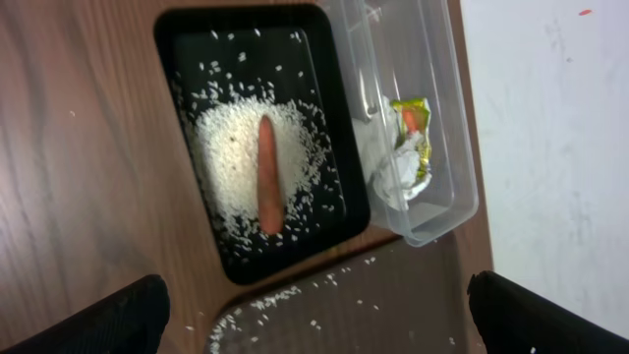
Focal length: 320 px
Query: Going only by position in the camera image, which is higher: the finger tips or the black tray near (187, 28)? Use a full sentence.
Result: The black tray near (187, 28) is higher in the camera image.
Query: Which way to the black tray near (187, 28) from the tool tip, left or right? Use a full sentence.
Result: With respect to the fingers, the black tray near (187, 28) is located on the left.
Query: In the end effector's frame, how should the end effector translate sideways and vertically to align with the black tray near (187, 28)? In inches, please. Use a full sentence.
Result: The gripper should go 5 inches to the left and 3 inches up.
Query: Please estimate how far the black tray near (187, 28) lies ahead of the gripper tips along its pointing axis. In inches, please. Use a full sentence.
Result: The black tray near (187, 28) lies ahead of the gripper tips, along the gripper axis, by 11 inches.
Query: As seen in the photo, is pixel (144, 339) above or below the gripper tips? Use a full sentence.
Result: Pixel (144, 339) appears below the gripper tips in the photo.
